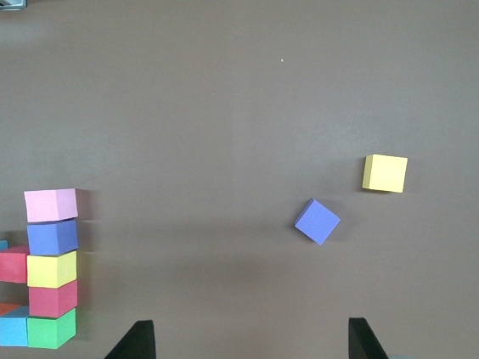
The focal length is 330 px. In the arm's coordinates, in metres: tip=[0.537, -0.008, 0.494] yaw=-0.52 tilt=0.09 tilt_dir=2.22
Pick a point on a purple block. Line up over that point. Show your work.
Purple block: at (318, 221)
Where the gripper would land: (287, 214)
Error right in the image ≈ 0.058 m
Error up in the image ≈ -0.006 m
Image right, in the arm's axes = (cos(yaw), sin(yaw)) = (cos(-0.52), sin(-0.52)) = (0.868, -0.497)
Image up, in the arm's axes = (-sin(yaw), cos(yaw)) = (0.497, 0.868)
Move = error right · image right + error up · image up = 0.058 · (0.868, -0.497) + (-0.006) · (0.497, 0.868) = (0.047, -0.034) m
New position = tip + move = (0.537, -0.008) + (0.047, -0.034) = (0.584, -0.042) m
Length of the move = √(0.047² + (-0.034)²) = 0.058 m
Lined up already (within 0.02 m)? 0.058 ≥ 0.02, so no
